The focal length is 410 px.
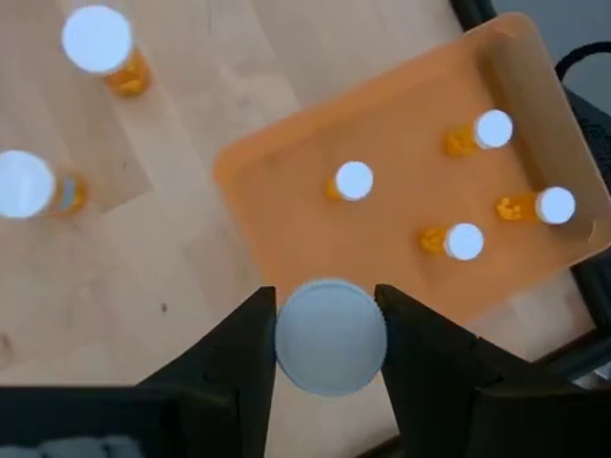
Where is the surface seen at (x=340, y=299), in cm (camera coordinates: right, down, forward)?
(0.8, 1.6, 9.4)

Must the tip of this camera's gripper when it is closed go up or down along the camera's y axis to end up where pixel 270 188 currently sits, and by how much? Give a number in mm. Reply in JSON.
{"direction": "up", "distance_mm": 53}

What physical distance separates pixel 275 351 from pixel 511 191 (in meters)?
0.338

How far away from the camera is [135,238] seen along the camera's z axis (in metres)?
0.330

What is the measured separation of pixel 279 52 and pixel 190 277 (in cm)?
20.2

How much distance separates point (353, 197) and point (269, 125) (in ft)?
0.344

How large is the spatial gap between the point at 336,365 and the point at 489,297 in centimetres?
31.5

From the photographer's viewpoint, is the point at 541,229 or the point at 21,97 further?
the point at 541,229

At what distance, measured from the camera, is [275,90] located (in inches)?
13.53

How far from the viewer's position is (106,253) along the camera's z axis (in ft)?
1.074

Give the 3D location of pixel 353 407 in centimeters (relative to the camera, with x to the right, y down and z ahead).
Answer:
(4.0, 15.3, 35.3)

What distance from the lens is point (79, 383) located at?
325 mm

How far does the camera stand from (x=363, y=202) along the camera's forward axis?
354 millimetres

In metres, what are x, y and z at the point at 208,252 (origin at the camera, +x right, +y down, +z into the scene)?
(-0.081, 0.019, 0.338)

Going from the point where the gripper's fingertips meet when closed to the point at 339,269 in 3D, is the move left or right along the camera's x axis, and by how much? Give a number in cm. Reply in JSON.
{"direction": "right", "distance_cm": 2.4}

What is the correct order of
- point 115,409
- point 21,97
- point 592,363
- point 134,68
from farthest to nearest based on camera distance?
1. point 592,363
2. point 21,97
3. point 134,68
4. point 115,409

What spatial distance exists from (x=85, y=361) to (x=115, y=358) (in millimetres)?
24

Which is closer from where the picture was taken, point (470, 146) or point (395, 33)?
point (470, 146)

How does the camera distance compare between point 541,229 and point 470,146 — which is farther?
point 541,229

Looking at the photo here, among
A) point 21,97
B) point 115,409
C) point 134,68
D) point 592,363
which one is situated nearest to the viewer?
point 115,409

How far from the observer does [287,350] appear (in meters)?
0.093

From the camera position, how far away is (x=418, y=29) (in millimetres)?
358

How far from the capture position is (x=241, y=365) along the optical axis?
0.064 m

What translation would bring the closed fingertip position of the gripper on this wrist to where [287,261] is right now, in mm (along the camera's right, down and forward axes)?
(-20, 8, 236)

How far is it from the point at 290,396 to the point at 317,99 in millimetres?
251

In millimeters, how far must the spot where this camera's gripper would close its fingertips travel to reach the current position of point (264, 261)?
238

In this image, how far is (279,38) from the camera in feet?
1.127
